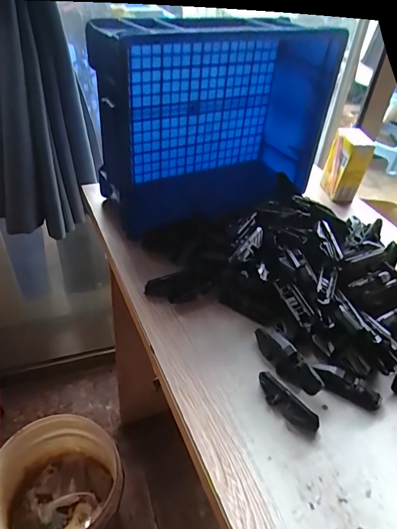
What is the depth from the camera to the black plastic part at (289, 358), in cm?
42.8
